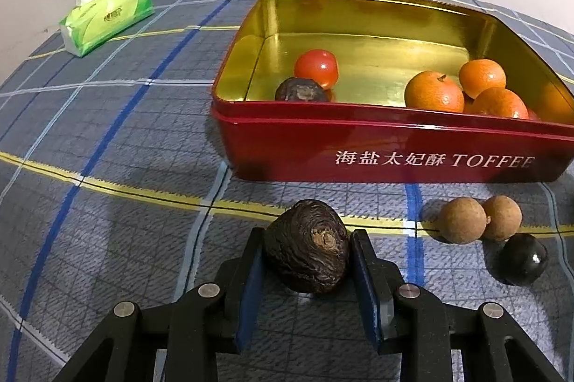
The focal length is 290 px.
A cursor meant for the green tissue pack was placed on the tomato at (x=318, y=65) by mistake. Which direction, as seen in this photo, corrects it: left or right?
Left
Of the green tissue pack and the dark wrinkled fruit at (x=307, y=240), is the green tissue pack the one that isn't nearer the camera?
Yes
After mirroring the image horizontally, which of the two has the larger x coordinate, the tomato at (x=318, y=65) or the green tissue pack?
The green tissue pack
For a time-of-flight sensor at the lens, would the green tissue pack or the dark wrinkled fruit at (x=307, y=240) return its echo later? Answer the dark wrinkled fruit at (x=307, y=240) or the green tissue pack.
The green tissue pack
